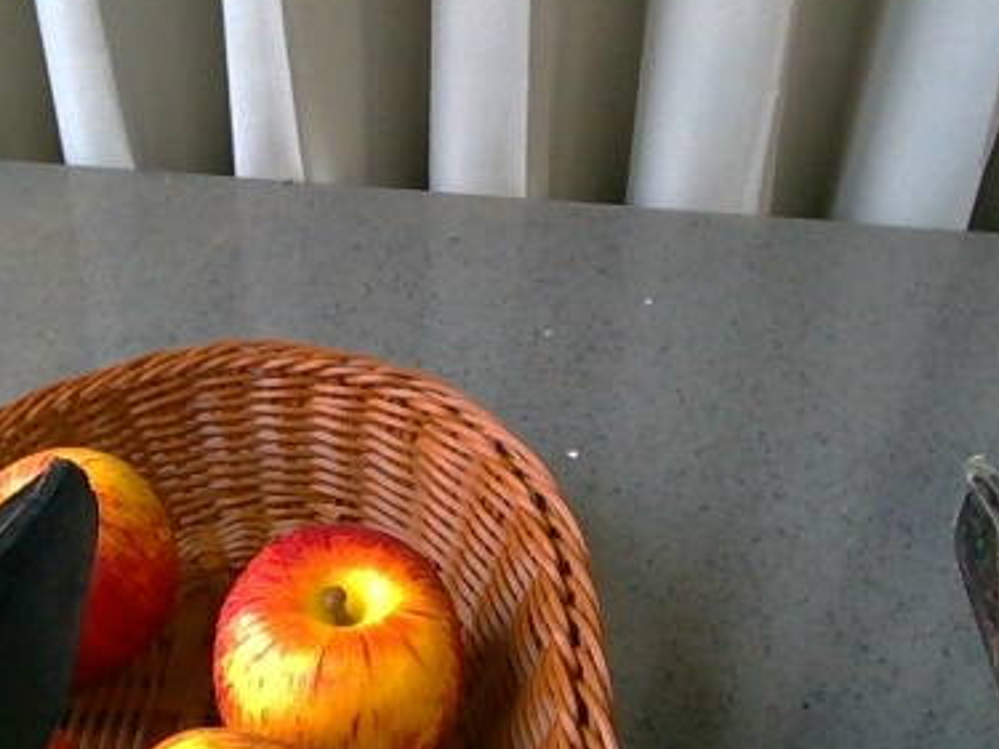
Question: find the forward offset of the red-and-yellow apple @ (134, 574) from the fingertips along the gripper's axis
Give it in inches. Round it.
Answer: Something like 6 inches.

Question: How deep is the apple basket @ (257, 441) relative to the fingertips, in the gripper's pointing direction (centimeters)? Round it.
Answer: I'd say 25 centimeters.

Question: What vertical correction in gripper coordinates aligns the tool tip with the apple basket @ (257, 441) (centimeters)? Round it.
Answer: The up/down move of the end effector in its own frame that lines it up with the apple basket @ (257, 441) is 20 centimeters down.

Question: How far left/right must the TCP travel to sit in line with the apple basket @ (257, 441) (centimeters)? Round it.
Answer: Should be 7 centimeters left.

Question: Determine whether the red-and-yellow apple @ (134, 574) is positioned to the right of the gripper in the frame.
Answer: no

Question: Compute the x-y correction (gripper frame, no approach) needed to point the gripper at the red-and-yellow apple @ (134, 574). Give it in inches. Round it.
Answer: The gripper should go 4 inches left and 7 inches down.

